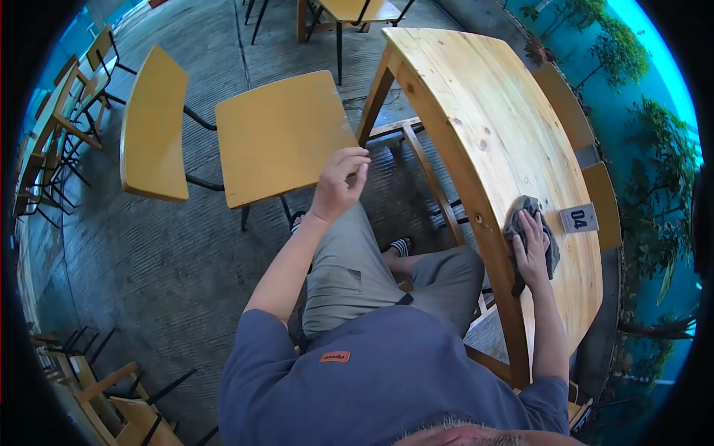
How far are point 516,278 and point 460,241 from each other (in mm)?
663

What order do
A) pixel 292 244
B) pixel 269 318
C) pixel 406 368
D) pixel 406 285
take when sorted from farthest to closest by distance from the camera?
pixel 406 285, pixel 292 244, pixel 269 318, pixel 406 368

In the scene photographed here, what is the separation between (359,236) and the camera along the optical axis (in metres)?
0.563

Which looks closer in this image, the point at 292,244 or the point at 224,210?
the point at 292,244

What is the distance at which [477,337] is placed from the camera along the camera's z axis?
114.4 centimetres

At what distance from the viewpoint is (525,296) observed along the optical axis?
1.270 ft

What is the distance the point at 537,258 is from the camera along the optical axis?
1.181 feet

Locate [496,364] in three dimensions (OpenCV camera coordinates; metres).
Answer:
(0.523, 0.554, 0.642)

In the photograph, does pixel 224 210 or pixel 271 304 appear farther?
pixel 224 210

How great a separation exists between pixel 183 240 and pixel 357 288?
3.290 ft

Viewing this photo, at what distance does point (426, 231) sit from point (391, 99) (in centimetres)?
82.4

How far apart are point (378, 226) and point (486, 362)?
0.806 m

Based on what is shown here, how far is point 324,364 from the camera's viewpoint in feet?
0.793

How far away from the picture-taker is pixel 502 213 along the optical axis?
41.4 centimetres

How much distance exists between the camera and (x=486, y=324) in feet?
3.820

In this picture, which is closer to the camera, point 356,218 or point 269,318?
point 269,318

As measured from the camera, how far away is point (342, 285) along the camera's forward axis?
19.51 inches

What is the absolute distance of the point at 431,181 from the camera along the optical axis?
1069 mm

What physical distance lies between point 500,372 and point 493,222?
604 mm

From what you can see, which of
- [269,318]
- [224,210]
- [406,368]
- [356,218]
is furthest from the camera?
[224,210]

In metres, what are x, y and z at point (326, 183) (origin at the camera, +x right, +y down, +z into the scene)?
(-0.061, -0.067, 0.389)

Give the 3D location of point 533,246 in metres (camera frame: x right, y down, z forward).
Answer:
(0.354, 0.050, 0.371)

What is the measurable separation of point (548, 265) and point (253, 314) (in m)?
0.615
